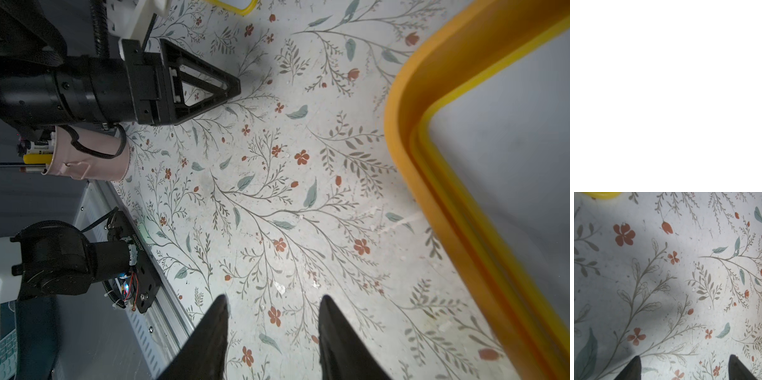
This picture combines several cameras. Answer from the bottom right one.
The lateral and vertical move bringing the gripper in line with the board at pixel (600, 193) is 2.3 in left and 4.2 in up.
